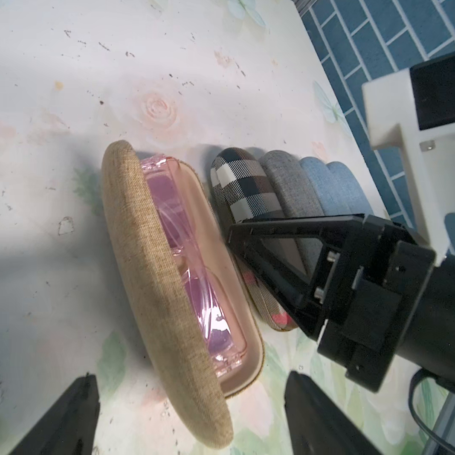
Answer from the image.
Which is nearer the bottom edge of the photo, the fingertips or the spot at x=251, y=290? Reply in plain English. The fingertips are closer to the bottom edge than the spot at x=251, y=290.
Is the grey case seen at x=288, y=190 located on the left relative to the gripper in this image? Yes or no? No.
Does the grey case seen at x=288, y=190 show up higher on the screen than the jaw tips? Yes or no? Yes.
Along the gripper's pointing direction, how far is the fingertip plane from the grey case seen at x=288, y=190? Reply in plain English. Ignoring sideways offset, the grey case seen at x=288, y=190 is ahead of the fingertips along the gripper's axis by 20.0 centimetres.
